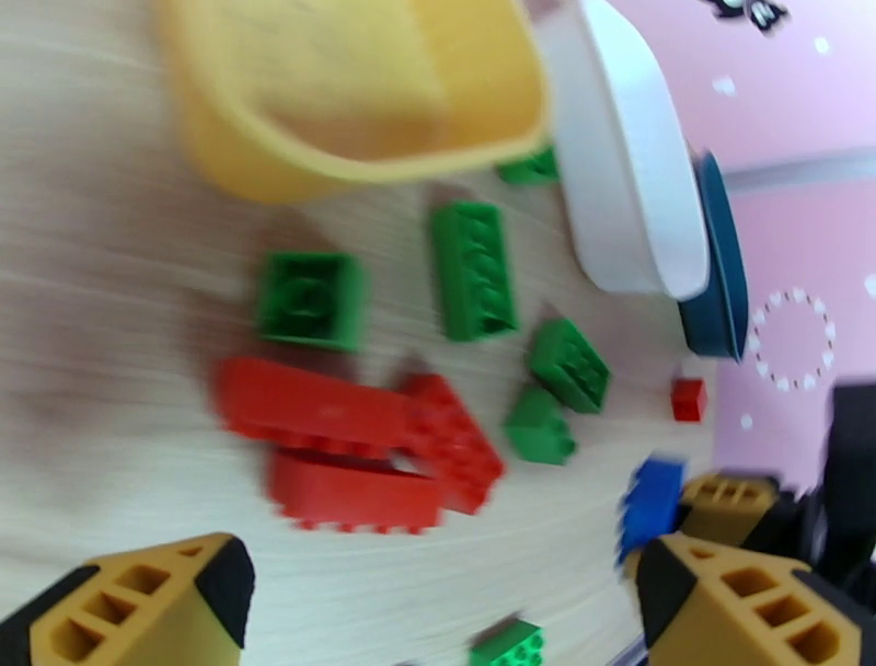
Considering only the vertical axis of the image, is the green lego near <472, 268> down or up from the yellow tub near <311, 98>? down
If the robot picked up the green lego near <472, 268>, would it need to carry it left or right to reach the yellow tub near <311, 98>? left
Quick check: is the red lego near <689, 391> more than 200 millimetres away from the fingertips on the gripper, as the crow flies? yes
